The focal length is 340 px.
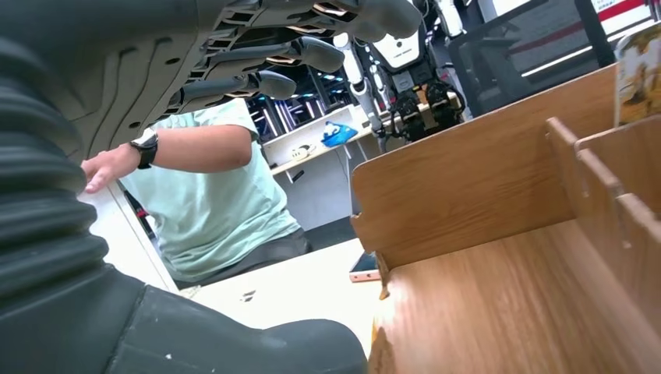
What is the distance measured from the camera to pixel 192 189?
87.2 cm

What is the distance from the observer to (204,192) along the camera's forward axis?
868 millimetres
